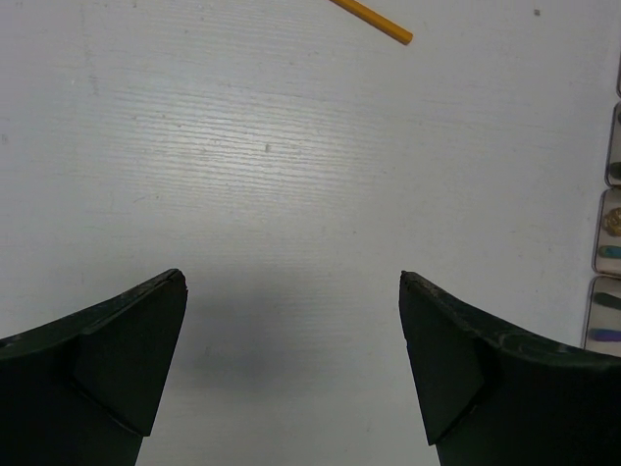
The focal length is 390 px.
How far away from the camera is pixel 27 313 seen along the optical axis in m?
0.25

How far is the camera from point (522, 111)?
1.050 ft

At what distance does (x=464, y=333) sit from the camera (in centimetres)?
8.7

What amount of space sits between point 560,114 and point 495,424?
0.34 m

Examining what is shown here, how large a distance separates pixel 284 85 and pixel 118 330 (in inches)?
8.78

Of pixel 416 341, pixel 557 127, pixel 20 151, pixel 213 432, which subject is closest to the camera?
pixel 416 341

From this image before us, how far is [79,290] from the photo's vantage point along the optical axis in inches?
9.98

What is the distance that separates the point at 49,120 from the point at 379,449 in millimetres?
341

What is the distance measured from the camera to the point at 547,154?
0.33 meters

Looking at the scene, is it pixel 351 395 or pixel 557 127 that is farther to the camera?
pixel 557 127

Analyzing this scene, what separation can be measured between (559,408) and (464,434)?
0.04 metres

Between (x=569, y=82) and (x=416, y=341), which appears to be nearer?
(x=416, y=341)

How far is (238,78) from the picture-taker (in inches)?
10.55

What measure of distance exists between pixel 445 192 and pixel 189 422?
0.26 m

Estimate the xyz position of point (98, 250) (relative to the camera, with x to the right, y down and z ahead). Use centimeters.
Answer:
(-14.2, 1.2, 25.5)

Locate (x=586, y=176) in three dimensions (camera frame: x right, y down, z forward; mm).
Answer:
(242, -50, 338)

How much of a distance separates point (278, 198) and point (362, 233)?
7.0 centimetres

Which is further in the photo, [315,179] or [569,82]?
[569,82]

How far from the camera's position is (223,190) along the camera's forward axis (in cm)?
27.0

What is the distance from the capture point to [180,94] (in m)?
0.26

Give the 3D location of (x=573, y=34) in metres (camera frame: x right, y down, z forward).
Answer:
(0.222, -0.167, 0.327)

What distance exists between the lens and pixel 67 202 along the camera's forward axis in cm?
24.9

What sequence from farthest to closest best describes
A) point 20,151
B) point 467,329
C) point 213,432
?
1. point 213,432
2. point 20,151
3. point 467,329
